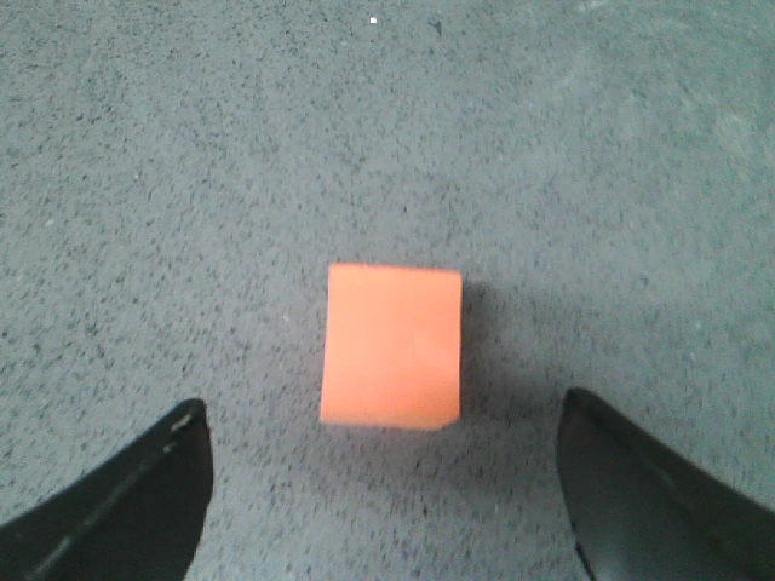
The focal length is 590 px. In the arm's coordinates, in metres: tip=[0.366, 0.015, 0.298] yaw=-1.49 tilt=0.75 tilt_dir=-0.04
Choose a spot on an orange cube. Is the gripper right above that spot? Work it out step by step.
Orange cube: pixel (391, 374)
Where the gripper would land: (355, 486)
Error right in the image ≈ 0.012 m
Error up in the image ≈ 0.040 m
Image right, in the arm's axes = (cos(yaw), sin(yaw)) = (cos(-1.49), sin(-1.49)) = (0.081, -0.997)
Image up, in the arm's axes = (-sin(yaw), cos(yaw)) = (0.997, 0.081)
Move = error right × image right + error up × image up = 0.012 × (0.081, -0.997) + 0.040 × (0.997, 0.081) = (0.041, -0.009) m
Goal = tip + move = (0.366, 0.015) + (0.041, -0.009) = (0.407, 0.006) m
Length of the move = √(0.041² + (-0.009)²) = 0.042 m
Lined up (within 0.02 m)? 0.042 ≥ 0.02, so no
